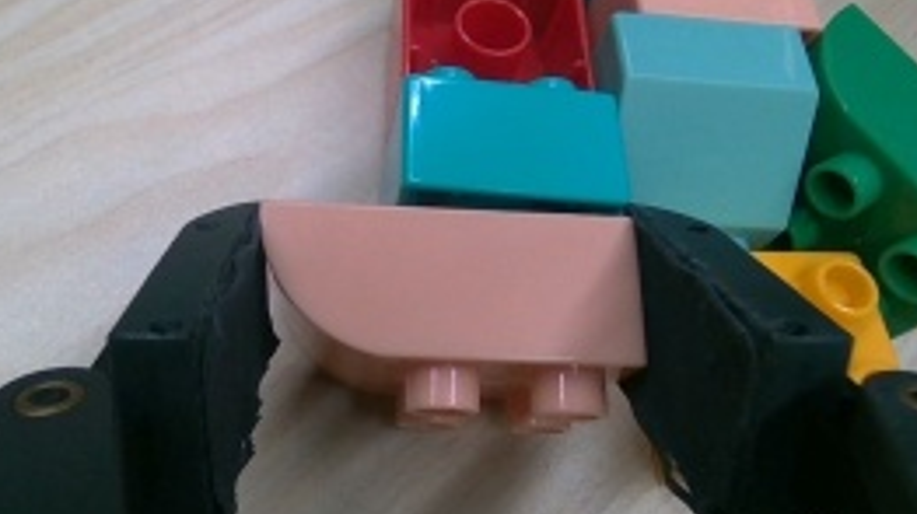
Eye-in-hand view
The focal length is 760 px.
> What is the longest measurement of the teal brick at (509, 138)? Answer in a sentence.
I make the teal brick at (509, 138) about 2.8 centimeters.
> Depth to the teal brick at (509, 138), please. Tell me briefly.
Roughly 9.5 centimeters.
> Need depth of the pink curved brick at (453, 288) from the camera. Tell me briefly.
8.5 centimeters, roughly.
